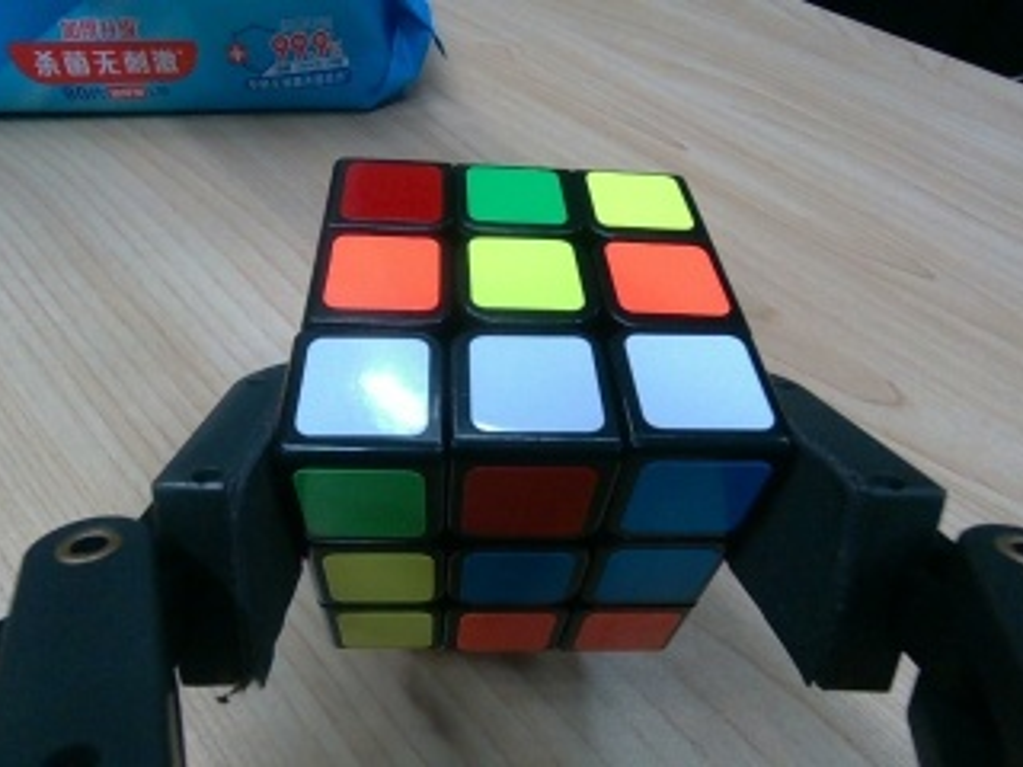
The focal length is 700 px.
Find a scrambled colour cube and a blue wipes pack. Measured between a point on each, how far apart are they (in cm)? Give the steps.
Scrambled colour cube: at (516, 289), depth ≈ 7.7 cm
Blue wipes pack: at (129, 55), depth ≈ 23.6 cm
Difference in the image plane ≈ 15.3 cm
Depth difference = 23.6 − 7.7 = 15.9 cm
Distance = √(difference in the image plane² + depth difference²) = √(15.3² + 15.9²) = 22.1 cm
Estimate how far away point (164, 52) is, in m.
0.237
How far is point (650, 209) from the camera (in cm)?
8.8
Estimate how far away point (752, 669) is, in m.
0.140
